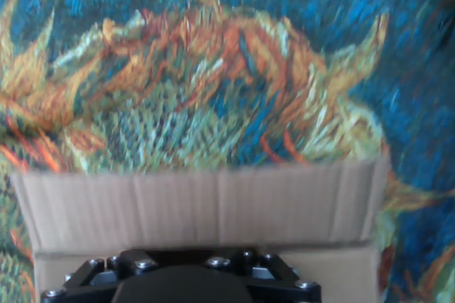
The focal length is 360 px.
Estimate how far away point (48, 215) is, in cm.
20.7
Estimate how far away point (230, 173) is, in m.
0.186
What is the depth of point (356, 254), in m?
0.205
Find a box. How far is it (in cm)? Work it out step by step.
Position in the image: (297, 209)
Endpoints: (32, 244), (372, 230)
Apparent size = √((372 − 32)² + (244 − 230)²) = 340 px
True size ≈ 19.8 cm
Distance from the camera = focal length × true size / apparent size = 360 × 19.8 / 340 = 21.0 cm
